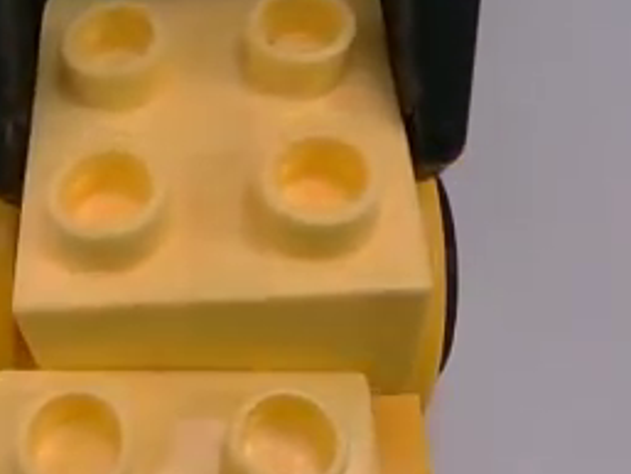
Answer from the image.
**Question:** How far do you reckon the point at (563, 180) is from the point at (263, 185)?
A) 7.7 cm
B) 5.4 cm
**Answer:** A) 7.7 cm

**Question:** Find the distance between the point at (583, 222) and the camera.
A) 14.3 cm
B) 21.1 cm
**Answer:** A) 14.3 cm

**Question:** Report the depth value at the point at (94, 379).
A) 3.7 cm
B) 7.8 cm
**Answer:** B) 7.8 cm

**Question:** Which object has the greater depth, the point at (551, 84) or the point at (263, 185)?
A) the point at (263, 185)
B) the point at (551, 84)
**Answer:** B) the point at (551, 84)

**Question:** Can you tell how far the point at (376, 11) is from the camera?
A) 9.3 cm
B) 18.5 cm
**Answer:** A) 9.3 cm

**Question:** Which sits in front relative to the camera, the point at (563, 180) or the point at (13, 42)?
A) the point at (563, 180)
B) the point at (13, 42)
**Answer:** B) the point at (13, 42)

